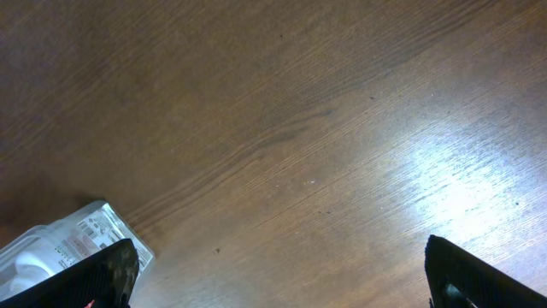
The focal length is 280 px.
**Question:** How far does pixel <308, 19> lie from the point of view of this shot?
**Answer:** 29.6 cm.

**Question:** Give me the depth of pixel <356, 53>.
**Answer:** 30.2 cm.

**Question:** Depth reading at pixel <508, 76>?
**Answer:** 30.2 cm.

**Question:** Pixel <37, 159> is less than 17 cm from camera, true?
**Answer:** No.

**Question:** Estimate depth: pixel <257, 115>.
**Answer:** 32.2 cm.

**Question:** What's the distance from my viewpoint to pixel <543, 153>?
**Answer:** 32.0 cm.

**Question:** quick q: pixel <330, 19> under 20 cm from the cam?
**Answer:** No.

